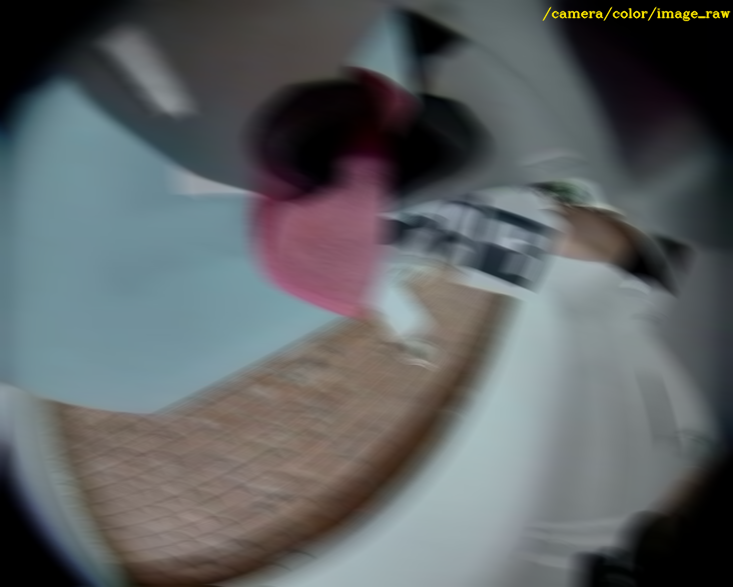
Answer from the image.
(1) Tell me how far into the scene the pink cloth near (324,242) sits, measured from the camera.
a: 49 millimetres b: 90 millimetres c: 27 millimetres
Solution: b
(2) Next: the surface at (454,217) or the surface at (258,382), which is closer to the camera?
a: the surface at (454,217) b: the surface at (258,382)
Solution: a
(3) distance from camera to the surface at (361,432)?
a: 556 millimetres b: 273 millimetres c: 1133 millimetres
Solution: a
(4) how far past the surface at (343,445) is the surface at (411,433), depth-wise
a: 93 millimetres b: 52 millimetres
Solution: a
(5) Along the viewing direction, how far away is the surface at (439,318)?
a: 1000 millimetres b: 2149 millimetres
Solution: a
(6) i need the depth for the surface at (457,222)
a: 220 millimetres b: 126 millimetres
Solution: b
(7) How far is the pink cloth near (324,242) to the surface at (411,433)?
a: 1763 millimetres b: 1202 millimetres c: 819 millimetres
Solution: c
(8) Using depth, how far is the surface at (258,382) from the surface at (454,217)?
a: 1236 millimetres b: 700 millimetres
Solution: b
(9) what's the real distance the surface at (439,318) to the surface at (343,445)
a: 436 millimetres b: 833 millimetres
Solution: b
